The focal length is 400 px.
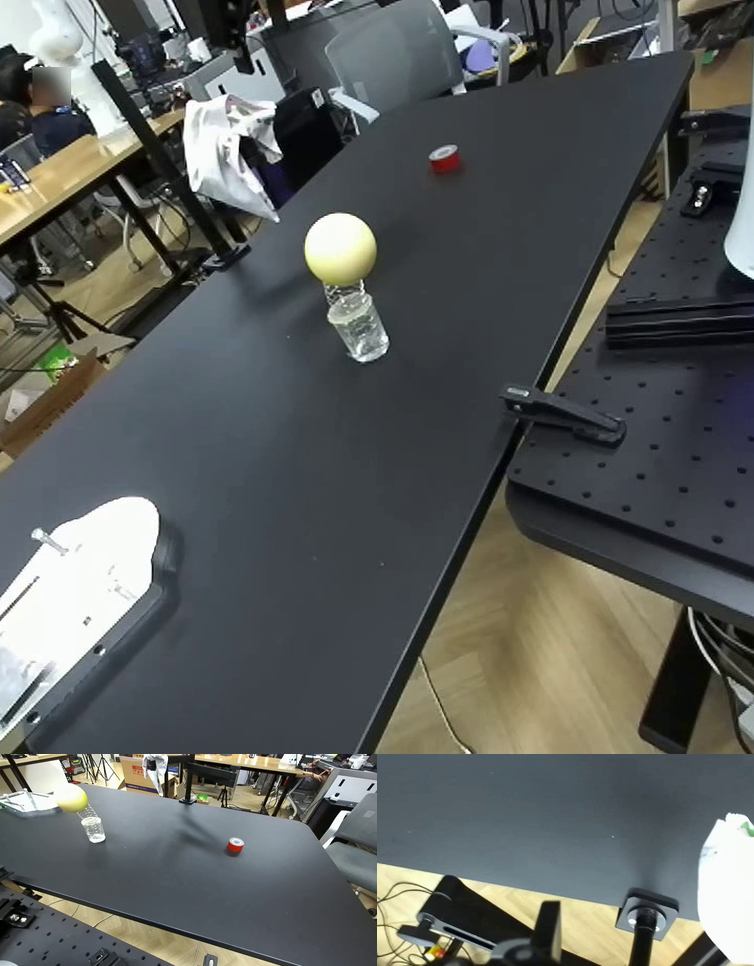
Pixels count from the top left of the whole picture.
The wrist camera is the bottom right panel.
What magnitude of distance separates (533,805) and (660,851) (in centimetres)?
17.3

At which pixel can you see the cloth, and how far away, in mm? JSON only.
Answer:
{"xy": [742, 891], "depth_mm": 213}

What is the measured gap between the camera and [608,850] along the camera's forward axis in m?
0.537

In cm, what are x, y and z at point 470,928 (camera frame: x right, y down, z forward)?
(-9.1, 6.7, 39.7)

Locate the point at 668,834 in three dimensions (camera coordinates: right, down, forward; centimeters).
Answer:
(12.8, -3.2, 49.7)

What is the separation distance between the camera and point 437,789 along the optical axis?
54.1 centimetres

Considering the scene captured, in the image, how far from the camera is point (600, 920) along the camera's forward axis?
1.833 metres

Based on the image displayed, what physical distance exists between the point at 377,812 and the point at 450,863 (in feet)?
0.399

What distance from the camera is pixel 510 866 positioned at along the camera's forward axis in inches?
23.67

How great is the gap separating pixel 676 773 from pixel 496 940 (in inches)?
10.27

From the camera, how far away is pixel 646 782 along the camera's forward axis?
458mm

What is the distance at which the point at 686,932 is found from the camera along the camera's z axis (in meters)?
1.749

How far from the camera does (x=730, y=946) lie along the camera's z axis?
9.26 inches

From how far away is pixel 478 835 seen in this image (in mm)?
578

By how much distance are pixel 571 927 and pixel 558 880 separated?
134.2 centimetres

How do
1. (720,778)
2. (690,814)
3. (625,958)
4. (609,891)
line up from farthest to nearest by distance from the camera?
(625,958) → (609,891) → (690,814) → (720,778)

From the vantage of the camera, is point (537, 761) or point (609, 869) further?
point (609, 869)

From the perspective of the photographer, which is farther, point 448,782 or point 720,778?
point 448,782
